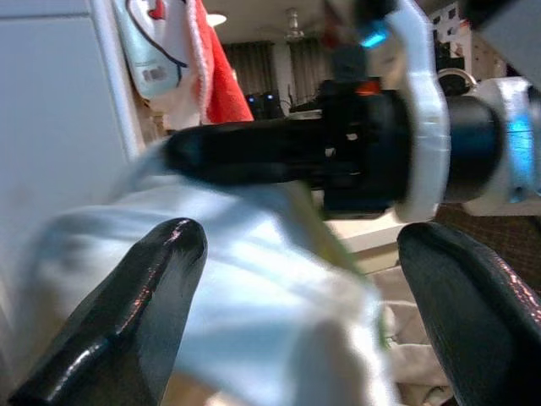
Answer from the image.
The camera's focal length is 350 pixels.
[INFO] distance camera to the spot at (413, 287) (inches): 3.7
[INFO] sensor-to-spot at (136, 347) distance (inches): 2.4
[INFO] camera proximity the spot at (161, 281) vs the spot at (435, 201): spot at (161, 281)
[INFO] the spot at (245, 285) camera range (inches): 4.2
